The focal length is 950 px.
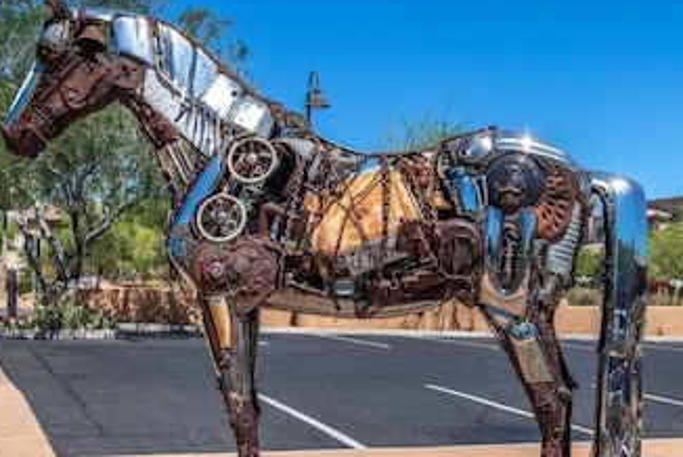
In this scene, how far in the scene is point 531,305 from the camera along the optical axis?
5.09m

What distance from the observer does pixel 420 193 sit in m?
5.23

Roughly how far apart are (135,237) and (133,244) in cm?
52

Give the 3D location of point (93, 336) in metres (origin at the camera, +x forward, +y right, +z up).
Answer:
(23.17, -5.91, -2.59)

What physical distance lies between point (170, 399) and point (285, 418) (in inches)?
78.7

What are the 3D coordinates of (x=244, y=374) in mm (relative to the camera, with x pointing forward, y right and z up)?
(5210, -527, -794)

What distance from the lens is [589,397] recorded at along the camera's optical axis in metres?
13.2

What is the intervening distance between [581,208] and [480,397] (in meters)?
7.95

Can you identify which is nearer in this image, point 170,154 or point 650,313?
point 170,154

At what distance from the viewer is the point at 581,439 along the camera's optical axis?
930 centimetres

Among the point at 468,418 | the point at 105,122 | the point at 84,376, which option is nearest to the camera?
the point at 468,418

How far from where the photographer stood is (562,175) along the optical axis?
5.18m

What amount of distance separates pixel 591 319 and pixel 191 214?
2739 centimetres

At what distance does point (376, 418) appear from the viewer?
416 inches

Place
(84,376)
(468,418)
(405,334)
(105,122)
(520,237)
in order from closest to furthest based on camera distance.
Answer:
1. (520,237)
2. (468,418)
3. (84,376)
4. (105,122)
5. (405,334)

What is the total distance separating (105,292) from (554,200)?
81.0ft

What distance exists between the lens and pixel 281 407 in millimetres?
11275

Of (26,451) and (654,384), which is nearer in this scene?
(26,451)

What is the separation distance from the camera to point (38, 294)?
2424 centimetres

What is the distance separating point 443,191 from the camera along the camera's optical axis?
5260 mm

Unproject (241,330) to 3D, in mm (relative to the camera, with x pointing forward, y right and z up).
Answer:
(5201, -536, -553)

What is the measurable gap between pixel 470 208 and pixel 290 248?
3.30 ft
